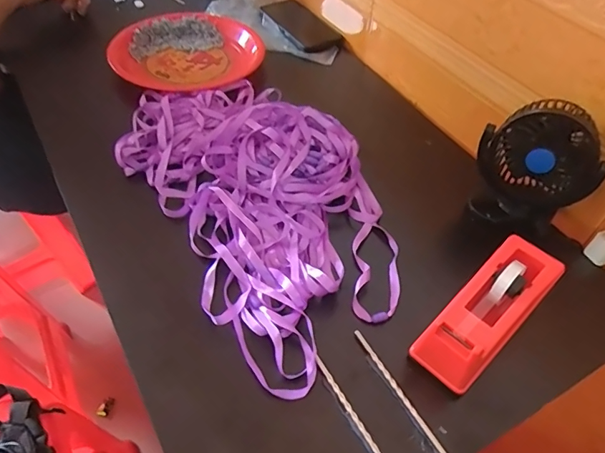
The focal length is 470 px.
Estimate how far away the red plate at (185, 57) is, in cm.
74.1
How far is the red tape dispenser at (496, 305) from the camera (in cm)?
44.5
